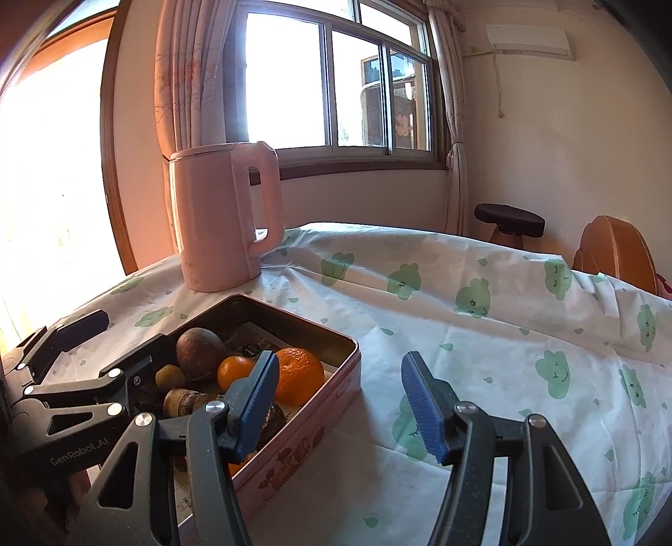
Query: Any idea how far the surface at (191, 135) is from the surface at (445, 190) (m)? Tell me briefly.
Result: Looks like 2.01 meters.
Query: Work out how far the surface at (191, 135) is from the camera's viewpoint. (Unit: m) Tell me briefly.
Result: 0.70 meters.
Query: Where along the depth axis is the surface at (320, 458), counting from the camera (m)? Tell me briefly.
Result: Roughly 0.15 meters.
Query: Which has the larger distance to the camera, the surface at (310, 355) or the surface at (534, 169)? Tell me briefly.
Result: Farther: the surface at (534, 169)
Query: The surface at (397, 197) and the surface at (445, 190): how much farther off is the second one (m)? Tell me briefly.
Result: 0.36 meters, approximately.
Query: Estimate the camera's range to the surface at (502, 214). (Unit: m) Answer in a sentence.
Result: Its depth is about 1.55 meters.
